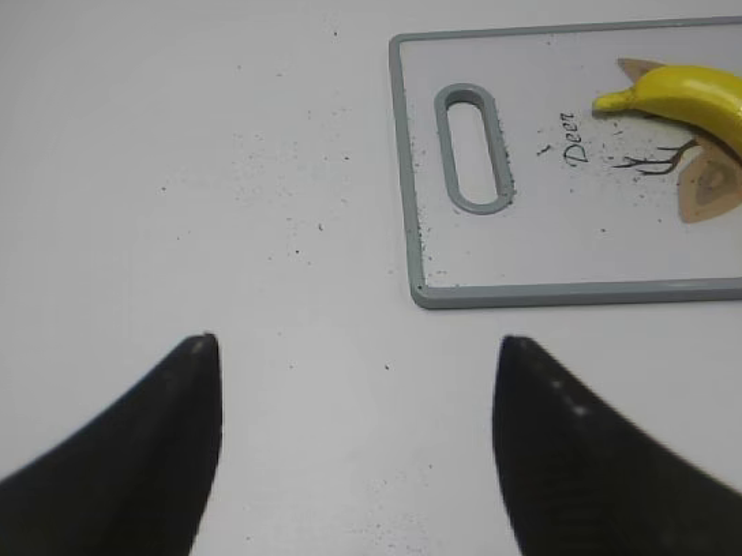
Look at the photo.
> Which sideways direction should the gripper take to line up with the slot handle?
right
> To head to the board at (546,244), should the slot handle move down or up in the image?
down
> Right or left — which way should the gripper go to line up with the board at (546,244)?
right
